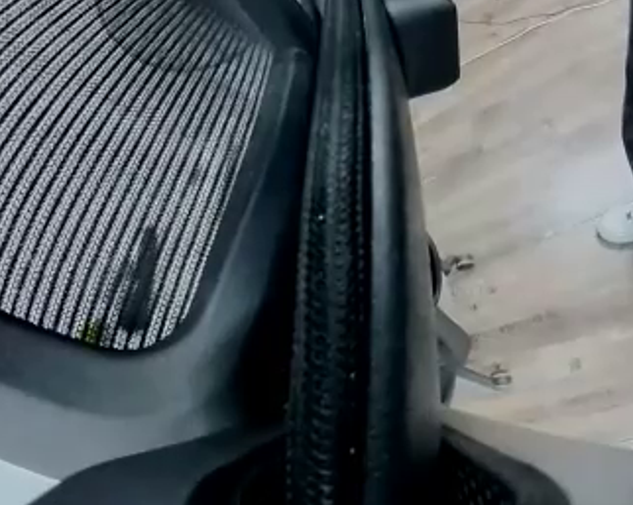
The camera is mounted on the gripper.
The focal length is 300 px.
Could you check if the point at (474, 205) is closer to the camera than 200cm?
Yes.
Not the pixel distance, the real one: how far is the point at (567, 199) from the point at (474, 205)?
40.0cm.
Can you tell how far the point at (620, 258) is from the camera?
70.1cm.
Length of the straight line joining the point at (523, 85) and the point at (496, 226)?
79.0cm.
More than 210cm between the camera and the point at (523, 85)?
No.
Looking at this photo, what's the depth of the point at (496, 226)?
109.9cm.
